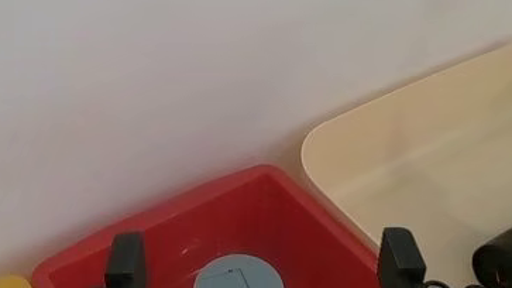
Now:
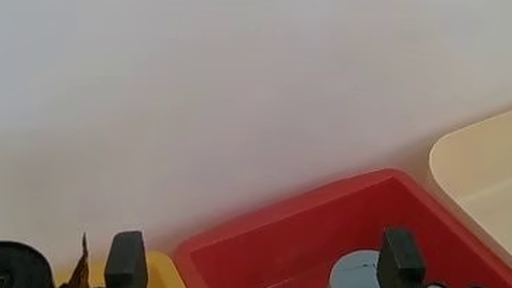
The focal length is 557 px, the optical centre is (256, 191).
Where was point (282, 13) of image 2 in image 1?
[122, 12]
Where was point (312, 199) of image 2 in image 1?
[182, 203]
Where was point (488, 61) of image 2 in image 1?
[354, 49]
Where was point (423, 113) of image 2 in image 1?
[294, 105]
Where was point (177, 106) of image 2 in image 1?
[13, 118]
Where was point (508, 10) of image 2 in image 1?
out of view
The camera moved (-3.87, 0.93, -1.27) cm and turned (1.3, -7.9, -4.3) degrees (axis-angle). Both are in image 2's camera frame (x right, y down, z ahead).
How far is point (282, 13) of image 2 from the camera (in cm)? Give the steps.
Same point in image 1: (122, 12)
Lens distortion: small
Without the rotation = (122, 12) rotated by (-1.3, 7.9, 4.3) degrees = (215, 23)
Shift in x = 215 - 282 = -67 px
Pixels from centre = 215 - 256 = -41 px
Depth = (focal length × move right - pixels from centre × move ahead) / shift = (557 × (-3.87) - (-41) × (-1.27)) / (-67) = (-2155.59 - 52.07) / (-67) = -2207.66 / (-67) = 33.0 cm
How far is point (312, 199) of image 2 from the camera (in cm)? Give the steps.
Same point in image 1: (182, 203)
Lens distortion: small
Without the rotation = (182, 203) rotated by (-1.3, 7.9, 4.3) degrees = (258, 213)
Shift in x = 258 - 312 = -54 px
Pixels from centre = 258 - 256 = 2 px
Depth = (focal length × move right - pixels from centre × move ahead) / shift = (557 × (-3.87) - 2 × (-1.27)) / (-54) = (-2155.59 - (-2.54)) / (-54) = -2153.05 / (-54) = 39.9 cm
